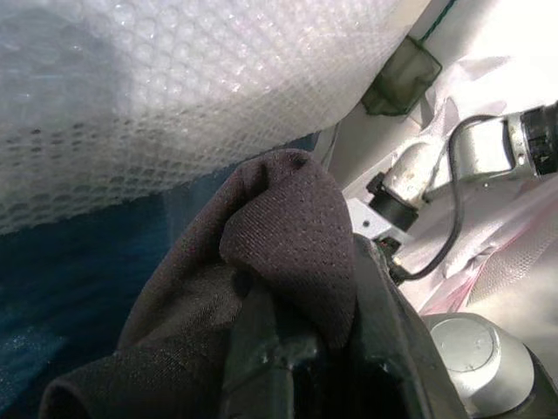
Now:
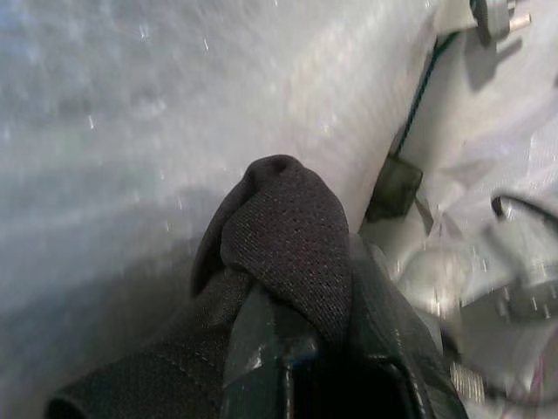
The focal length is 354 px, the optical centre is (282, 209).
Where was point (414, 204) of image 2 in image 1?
[419, 104]
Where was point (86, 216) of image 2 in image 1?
out of view
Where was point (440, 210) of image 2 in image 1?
[446, 113]
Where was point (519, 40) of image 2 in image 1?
out of view
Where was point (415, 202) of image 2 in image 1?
[421, 101]
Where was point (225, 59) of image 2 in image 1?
out of view
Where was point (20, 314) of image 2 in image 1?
out of view
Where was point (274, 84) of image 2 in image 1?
out of view
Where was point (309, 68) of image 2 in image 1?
out of view
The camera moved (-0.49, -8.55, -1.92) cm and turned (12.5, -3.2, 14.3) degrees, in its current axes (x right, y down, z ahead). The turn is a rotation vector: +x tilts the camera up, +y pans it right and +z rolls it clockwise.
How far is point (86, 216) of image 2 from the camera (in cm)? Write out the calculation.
Match in image 1: out of view, so can't triangulate
Estimated depth ~ 10.8 cm
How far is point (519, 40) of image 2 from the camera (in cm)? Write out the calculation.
Match in image 1: out of view, so can't triangulate
Estimated depth ~ 42.1 cm
